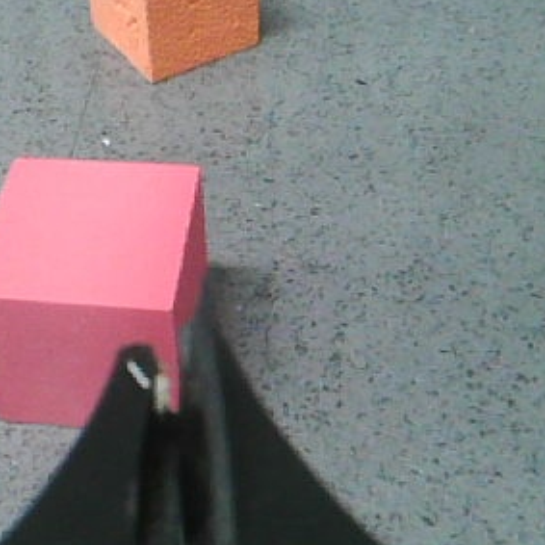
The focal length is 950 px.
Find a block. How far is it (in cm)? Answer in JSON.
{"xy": [89, 262], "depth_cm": 27.1}
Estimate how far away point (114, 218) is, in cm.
28.5
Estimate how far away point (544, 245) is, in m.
0.344
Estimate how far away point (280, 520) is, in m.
0.075
